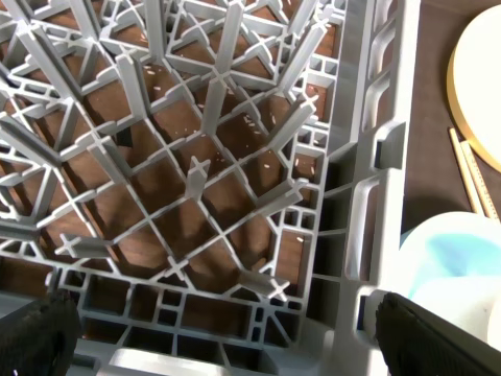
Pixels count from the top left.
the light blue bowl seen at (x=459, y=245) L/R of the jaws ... Right
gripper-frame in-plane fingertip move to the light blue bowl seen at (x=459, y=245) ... 170 millimeters to the right and 73 millimeters down
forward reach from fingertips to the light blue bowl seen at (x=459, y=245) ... 131 millimeters
